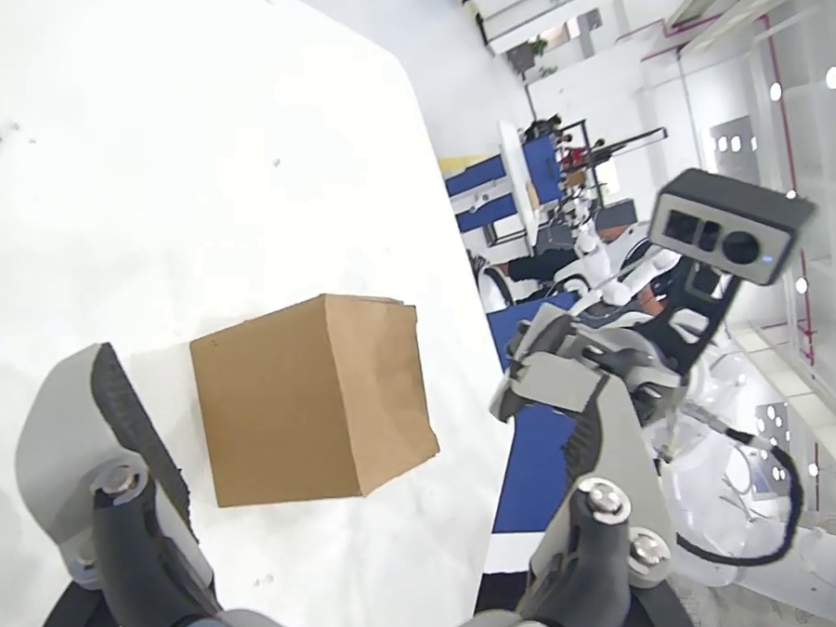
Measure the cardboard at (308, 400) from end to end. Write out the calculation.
True span ≈ 10.8 cm
Edges: (203, 419), (423, 381)
Span in the image = √((423 - 203)² + (419 - 381)²) = 223 px
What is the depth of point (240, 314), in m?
0.248
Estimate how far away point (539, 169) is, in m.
2.823
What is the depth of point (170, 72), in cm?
23.6
